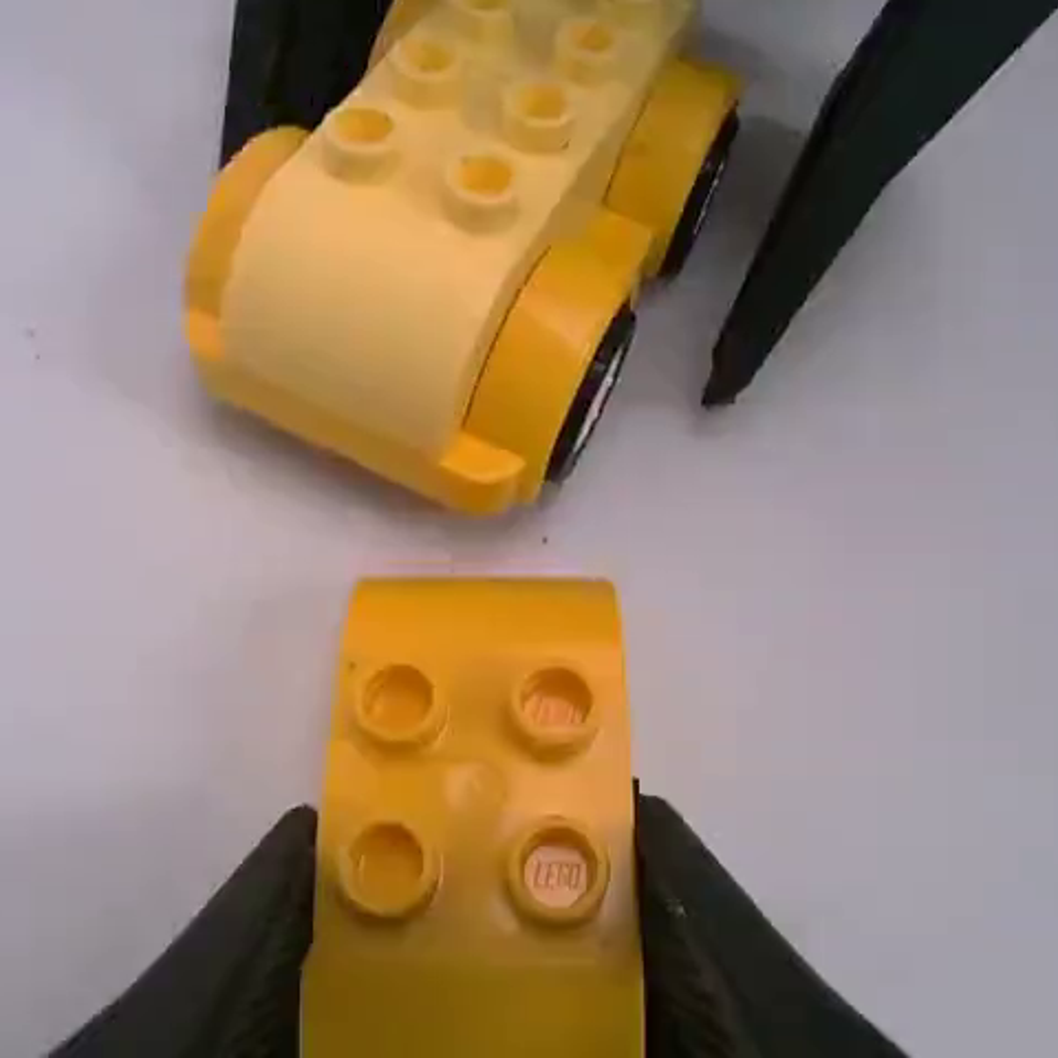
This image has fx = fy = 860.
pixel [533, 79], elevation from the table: 4 centimeters
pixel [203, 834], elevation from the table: 0 centimeters
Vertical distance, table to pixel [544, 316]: 3 centimeters
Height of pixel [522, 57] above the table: 4 centimeters
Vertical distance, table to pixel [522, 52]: 4 centimeters
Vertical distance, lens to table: 11 centimeters
